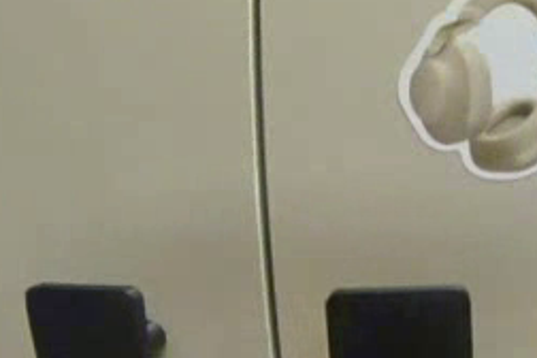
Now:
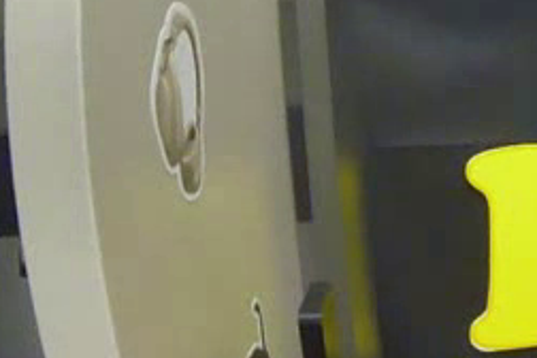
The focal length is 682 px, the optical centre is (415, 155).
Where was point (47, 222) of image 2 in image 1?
moved
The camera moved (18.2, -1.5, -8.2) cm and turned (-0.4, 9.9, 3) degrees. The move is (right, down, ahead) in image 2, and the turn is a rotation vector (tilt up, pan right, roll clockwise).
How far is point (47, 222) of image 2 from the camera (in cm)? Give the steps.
Same point in image 1: it moved, so can't triangulate
Depth by eye ≈ 10.8 cm
